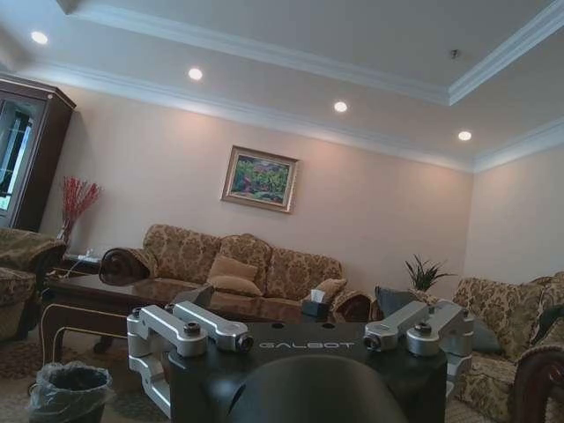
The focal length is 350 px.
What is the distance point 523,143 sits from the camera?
11.479ft

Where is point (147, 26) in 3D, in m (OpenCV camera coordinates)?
(-1.109, -1.592, 2.911)

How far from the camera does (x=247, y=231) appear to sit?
12.457 ft

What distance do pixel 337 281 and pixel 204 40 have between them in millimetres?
2409

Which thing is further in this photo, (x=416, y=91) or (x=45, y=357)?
(x=416, y=91)

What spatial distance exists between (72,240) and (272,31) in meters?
2.792

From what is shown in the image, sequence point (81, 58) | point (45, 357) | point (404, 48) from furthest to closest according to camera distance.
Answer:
point (81, 58)
point (404, 48)
point (45, 357)

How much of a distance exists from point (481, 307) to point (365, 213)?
5.646 ft

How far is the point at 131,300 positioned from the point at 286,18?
2285 mm

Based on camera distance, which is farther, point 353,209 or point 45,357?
point 353,209

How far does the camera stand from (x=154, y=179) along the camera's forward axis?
12.326 ft

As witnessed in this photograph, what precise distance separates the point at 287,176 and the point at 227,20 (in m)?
1.702

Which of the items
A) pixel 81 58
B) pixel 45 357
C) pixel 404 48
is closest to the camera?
pixel 45 357

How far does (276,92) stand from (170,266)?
6.710 feet

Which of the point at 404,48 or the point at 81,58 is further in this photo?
the point at 81,58

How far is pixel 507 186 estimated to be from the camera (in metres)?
3.628

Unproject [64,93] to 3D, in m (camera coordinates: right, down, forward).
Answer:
(-2.174, -1.223, 3.485)

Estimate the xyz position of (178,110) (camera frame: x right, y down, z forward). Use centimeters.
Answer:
(-112.7, -116.9, 389.8)

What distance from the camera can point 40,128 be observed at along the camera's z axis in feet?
10.793

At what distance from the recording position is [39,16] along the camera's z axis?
2.982 m

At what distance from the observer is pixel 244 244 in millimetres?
3530

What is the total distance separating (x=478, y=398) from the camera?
1522mm

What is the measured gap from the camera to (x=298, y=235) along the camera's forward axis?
12.654 ft
